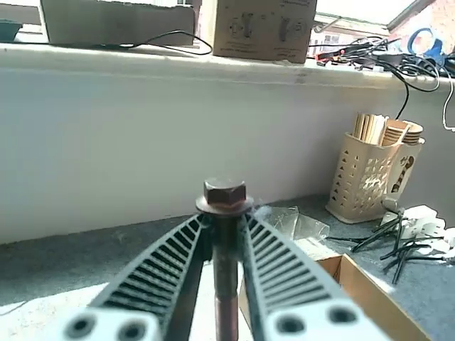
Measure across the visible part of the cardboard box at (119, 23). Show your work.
Physical span ≈ 19.1 cm
Opposite edges: (44, 23), (194, 23)
Span in the image = 194 - 44 = 150 px
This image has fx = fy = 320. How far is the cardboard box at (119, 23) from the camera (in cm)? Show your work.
Depth = focal length · physical span / span in the image = 320 · 19.1 / 150 = 40.7 cm
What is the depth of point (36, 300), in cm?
38.3
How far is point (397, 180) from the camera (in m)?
0.64
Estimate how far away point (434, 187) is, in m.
0.91
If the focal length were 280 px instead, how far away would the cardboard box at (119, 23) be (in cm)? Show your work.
Depth = focal length · physical span / span in the image = 280 · 19.1 / 150 = 35.7 cm
